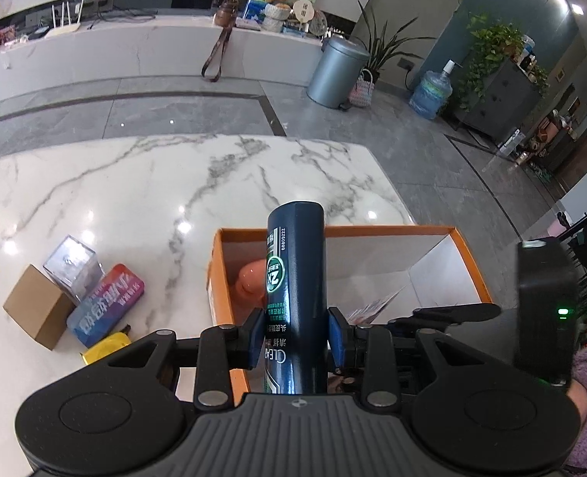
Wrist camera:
Work out how much farther the point at (309, 90) lies from the camera than the point at (108, 84) does. Answer: 0.45 m
How far off is the point at (518, 123) from the point at (319, 64)? Answer: 2.65 m
So how far away from us is the point at (340, 201) in this picture? Answer: 0.44 m
